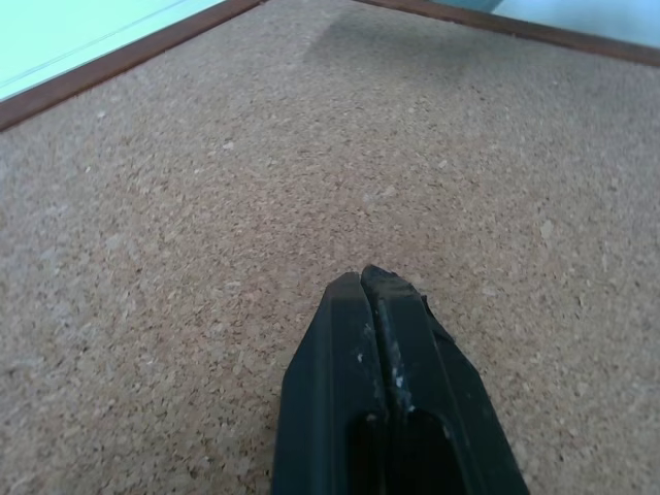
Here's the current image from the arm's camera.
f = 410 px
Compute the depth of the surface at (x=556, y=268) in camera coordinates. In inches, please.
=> 4.5in
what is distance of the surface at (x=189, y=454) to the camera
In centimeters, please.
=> 8.2cm
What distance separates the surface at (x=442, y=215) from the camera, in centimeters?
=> 12.8cm
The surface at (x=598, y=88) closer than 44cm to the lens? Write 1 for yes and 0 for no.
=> 1
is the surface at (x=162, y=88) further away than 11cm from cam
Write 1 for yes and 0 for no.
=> 1
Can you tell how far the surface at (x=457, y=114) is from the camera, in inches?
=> 6.5in
